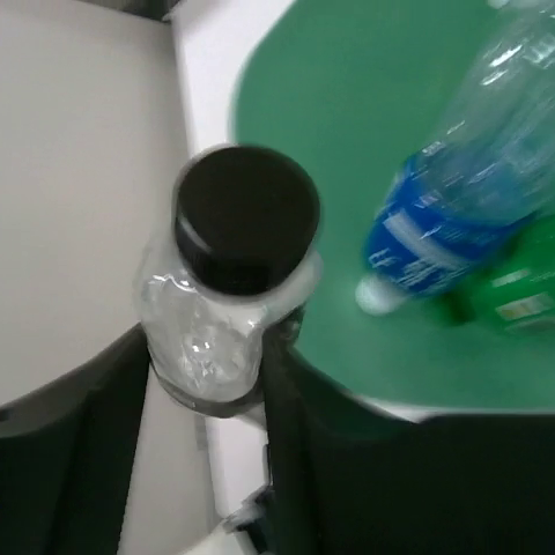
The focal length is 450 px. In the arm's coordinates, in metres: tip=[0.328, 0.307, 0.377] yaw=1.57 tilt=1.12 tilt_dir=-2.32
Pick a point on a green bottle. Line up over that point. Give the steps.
Green bottle: at (539, 289)
Spot straight below the gripper: (465, 280)
Gap right in the picture ≈ 0.031 m
Gap up in the picture ≈ 0.001 m
Picture right, in the arm's axes = (cos(yaw), sin(yaw)) = (cos(1.57), sin(1.57)) = (0.001, 1.000)
Picture up, in the arm's axes = (-sin(yaw), cos(yaw)) = (-1.000, 0.001)
Move = gap right * picture right + gap up * picture up = 0.031 * (0.001, 1.000) + 0.001 * (-1.000, 0.001) = (-0.001, 0.031) m
Target = tip + move = (0.328, 0.307) + (-0.001, 0.031) = (0.327, 0.338) m
Length of the move = sqrt((-0.001)^2 + 0.031^2) = 0.031 m
Already lined up (within 0.02 m)? 0.031 >= 0.02, so no
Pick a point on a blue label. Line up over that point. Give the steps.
Blue label: at (421, 248)
Spot straight below the gripper: (465, 280)
Gap right in the picture ≈ -0.011 m
Gap up in the picture ≈ 0.018 m
Picture right, in the arm's axes = (cos(yaw), sin(yaw)) = (cos(1.57), sin(1.57)) = (0.001, 1.000)
Picture up, in the arm's axes = (-sin(yaw), cos(yaw)) = (-1.000, 0.001)
Move = gap right * picture right + gap up * picture up = -0.011 * (0.001, 1.000) + 0.018 * (-1.000, 0.001) = (-0.018, -0.011) m
Target = tip + move = (0.328, 0.307) + (-0.018, -0.011) = (0.310, 0.296) m
Length of the move = sqrt((-0.018)^2 + (-0.011)^2) = 0.021 m
Already lined up (within 0.02 m)? 0.021 >= 0.02, so no
